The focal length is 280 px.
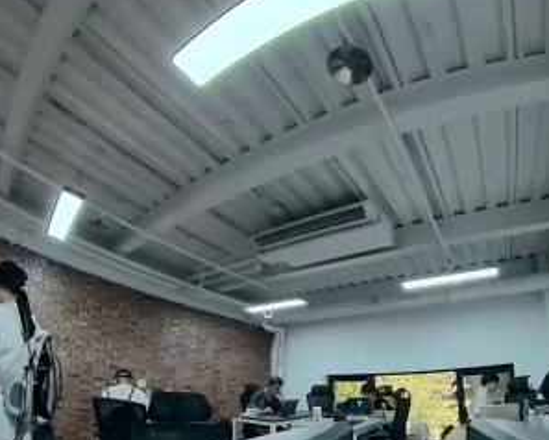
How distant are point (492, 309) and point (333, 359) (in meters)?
2.932

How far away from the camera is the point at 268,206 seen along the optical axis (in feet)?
10.080

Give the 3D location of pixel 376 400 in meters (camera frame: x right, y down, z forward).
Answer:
(1.154, 2.353, 3.014)

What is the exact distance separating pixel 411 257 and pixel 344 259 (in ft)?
3.466

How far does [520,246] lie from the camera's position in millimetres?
2696

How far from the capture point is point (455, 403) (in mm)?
2990

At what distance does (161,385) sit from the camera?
13.099 feet

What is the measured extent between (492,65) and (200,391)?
5.432m

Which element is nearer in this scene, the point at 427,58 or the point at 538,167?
the point at 427,58

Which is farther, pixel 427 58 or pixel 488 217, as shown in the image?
pixel 488 217

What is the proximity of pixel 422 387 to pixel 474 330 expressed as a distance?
130.3cm

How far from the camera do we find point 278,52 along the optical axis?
5.639 feet

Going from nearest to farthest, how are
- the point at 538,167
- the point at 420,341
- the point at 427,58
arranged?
the point at 427,58, the point at 538,167, the point at 420,341

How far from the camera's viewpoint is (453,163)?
2038 mm

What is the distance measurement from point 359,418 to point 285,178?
264.5 cm

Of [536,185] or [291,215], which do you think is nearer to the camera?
[536,185]

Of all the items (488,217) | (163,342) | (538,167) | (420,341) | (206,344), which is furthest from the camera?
(206,344)

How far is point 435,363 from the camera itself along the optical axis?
3346mm

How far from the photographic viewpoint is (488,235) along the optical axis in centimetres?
224.2

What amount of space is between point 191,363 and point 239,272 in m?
1.782

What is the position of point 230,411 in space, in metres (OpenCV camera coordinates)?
(-1.041, 3.233, 4.521)

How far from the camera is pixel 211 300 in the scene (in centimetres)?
489.5

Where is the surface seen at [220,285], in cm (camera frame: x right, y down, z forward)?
(-90.1, 103.0, 477.6)
